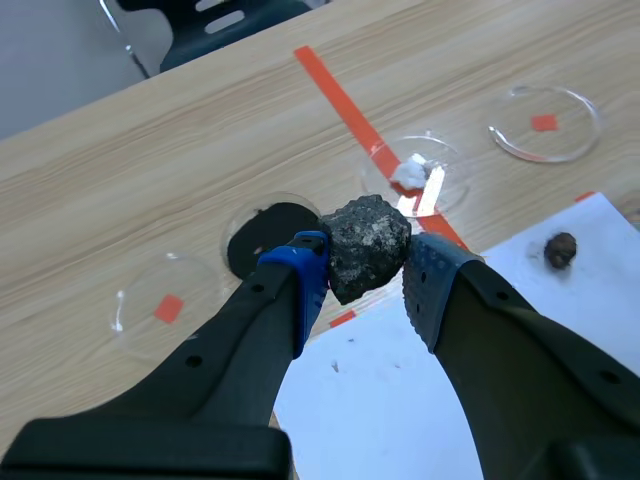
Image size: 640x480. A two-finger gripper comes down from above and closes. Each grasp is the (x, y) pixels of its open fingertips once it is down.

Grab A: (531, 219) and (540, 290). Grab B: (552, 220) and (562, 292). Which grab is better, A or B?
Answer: B

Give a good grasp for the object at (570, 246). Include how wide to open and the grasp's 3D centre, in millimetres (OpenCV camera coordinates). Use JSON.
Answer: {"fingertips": [[527, 249], [586, 260]], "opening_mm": 40, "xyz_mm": [174, 5, 291]}

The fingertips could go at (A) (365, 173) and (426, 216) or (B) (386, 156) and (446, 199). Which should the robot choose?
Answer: B

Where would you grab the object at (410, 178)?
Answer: [[408, 154], [409, 198]]

